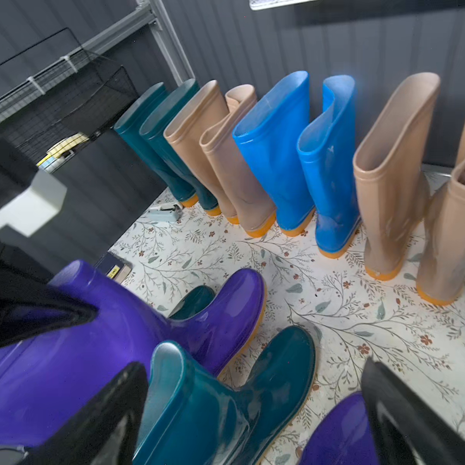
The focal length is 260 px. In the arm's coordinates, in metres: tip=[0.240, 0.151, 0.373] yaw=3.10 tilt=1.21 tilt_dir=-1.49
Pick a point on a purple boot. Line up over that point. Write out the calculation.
Purple boot: pixel (9, 394)
Going straight down, the gripper lands at: (333, 447)
Error right in the picture ~ -0.240 m
Error up in the picture ~ 0.019 m
Picture right, in the arm's axes = (cos(yaw), sin(yaw)) = (cos(3.10), sin(3.10)) = (-0.999, 0.042)
Picture up, in the arm's axes = (-sin(yaw), cos(yaw)) = (-0.042, -0.999)
Move = error right * picture right + error up * picture up = -0.240 * (-0.999, 0.042) + 0.019 * (-0.042, -0.999) = (0.239, -0.029) m
New position = tip + move = (0.240, 0.151) + (0.239, -0.029) = (0.479, 0.122) m
Distance to move = sqrt(0.239**2 + (-0.029)**2) = 0.241 m
Already lined up (within 0.02 m)? 0.241 >= 0.02, so no
